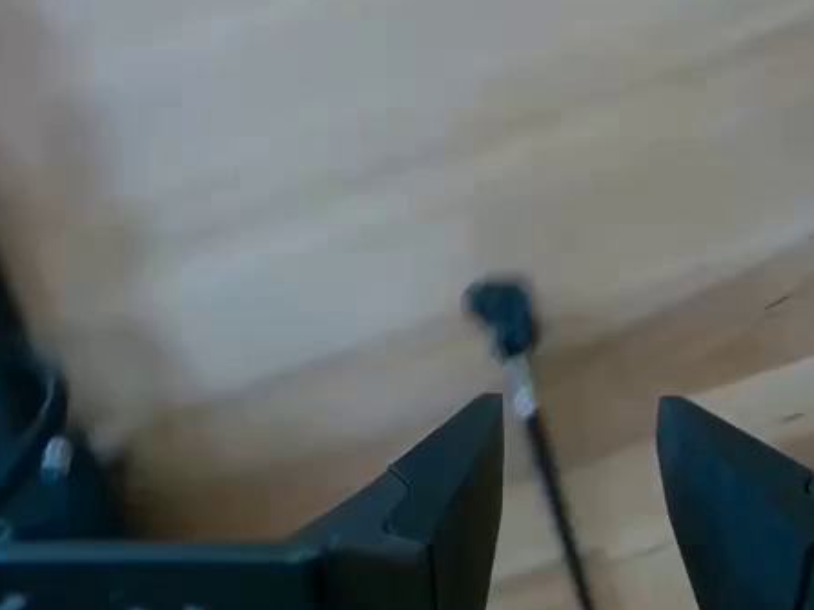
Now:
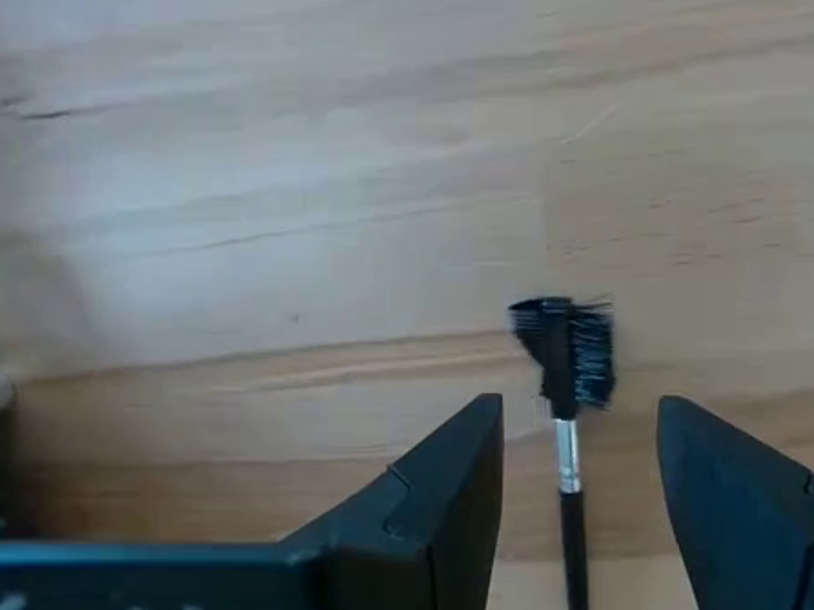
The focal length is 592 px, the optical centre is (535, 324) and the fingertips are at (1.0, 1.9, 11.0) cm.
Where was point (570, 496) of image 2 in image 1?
[531, 420]
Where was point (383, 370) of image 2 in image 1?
[382, 362]
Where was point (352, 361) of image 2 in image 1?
[359, 358]
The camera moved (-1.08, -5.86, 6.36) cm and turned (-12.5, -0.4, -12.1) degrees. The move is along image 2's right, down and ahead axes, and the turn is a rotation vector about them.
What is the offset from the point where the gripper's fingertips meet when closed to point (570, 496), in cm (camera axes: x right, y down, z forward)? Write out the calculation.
Match in image 1: (531, 420)
Lens distortion: small
Without the rotation = (531, 420) rotated by (12.5, 0.4, 12.1) degrees = (529, 288)
Parallax in y = 288 - 496 = -208 px
Pixels from centre = 288 - 324 = -36 px
Depth = (focal length × move down - pixels from centre × move ahead) / parallax = (592 × (-5.86) - (-36) × 6.36) / (-208) = (-3469.12 - (-228.96)) / (-208) = -3240.16 / (-208) = 15.6 cm
Right of the camera = (x - centre x) × depth / focal length = (570 - 535) × 15.6 / 592 = 0.9 cm
Down from the camera = (y - centre y) × depth / focal length = (496 - 324) × 15.6 / 592 = 4.5 cm
From the fingertips = (right, down, depth) - fingertips = (0.9, 4.5, 15.6) - (1.0, 1.9, 11.0) = (-0.1, 2.6, 4.6) cm
If I closed now, would that point be between the fingertips? no
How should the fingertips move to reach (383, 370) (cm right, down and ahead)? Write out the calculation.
Match in image 1: (382, 362)
Lens distortion: small
Without the rotation = (382, 362) rotated by (12.5, 0.4, 12.1) degrees = (393, 200)
Parallax in y = 200 - 370 = -170 px
Pixels from centre = 200 - 324 = -124 px
Depth = (focal length × move down - pixels from centre × move ahead) / parallax = (592 × (-5.86) - (-124) × 6.36) / (-170) = (-3469.12 - (-788.64)) / (-170) = -2680.48 / (-170) = 15.8 cm
Right of the camera = (x - centre x) × depth / focal length = (383 - 535) × 15.8 / 592 = -4.1 cm
Down from the camera = (y - centre y) × depth / focal length = (370 - 324) × 15.8 / 592 = 1.2 cm
From the fingertips = (right, down, depth) - fingertips = (-4.1, 1.2, 15.8) - (1.0, 1.9, 11.0) = (-5.1, -0.7, 4.8) cm
If I closed now, would that point be between the fingertips? no
